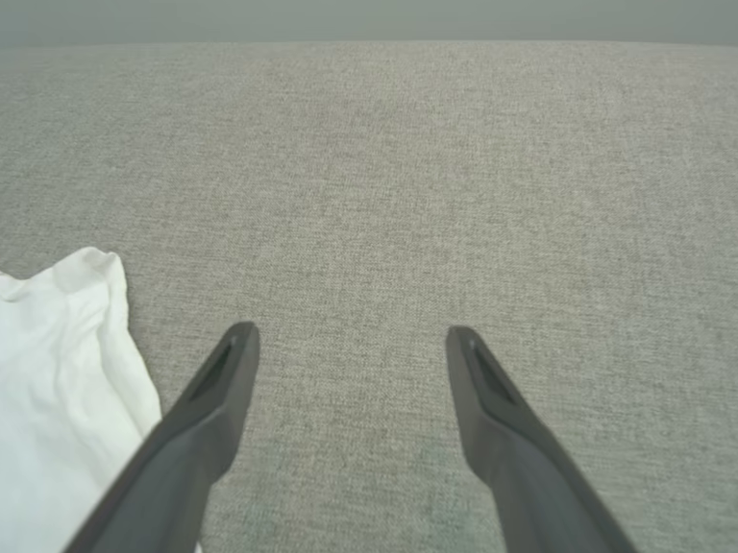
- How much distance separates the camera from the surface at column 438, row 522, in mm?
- 131 mm
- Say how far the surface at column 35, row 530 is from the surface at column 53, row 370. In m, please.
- 0.051 m
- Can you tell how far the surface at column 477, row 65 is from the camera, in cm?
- 28.7 cm
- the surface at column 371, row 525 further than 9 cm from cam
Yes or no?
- yes
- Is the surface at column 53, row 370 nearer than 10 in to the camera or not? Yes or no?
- yes
